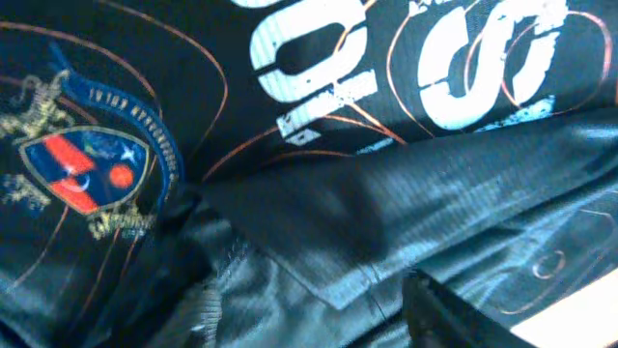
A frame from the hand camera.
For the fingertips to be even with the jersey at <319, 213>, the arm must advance 0.3 inches.
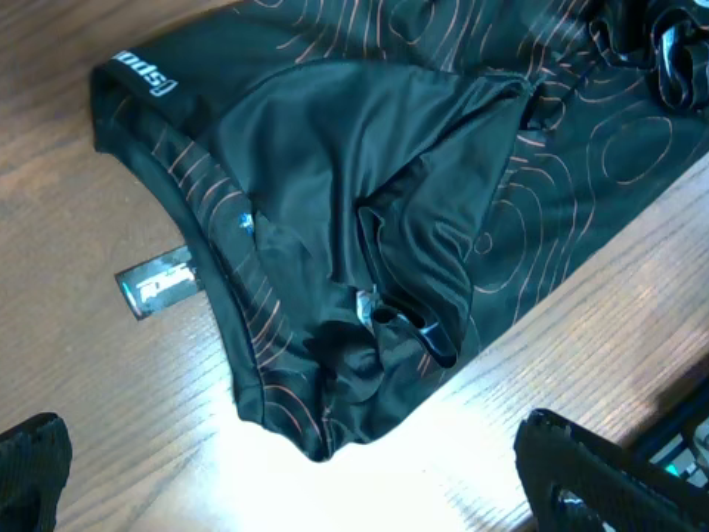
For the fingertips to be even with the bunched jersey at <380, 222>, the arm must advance 8.4 inches.
